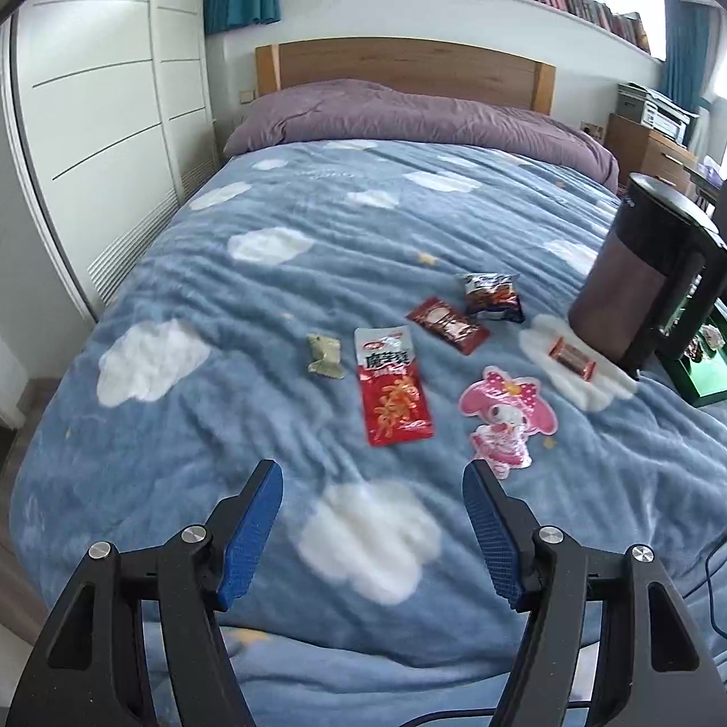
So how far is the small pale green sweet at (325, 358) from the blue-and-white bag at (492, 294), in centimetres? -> 21.3 cm
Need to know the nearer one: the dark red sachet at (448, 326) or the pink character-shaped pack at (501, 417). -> the pink character-shaped pack
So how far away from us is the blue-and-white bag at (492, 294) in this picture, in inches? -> 15.3 in
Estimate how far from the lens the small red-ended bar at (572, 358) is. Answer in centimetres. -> 36.4 cm
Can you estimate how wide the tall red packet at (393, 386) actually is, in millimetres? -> 62 mm
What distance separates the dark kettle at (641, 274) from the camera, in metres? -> 0.283 m
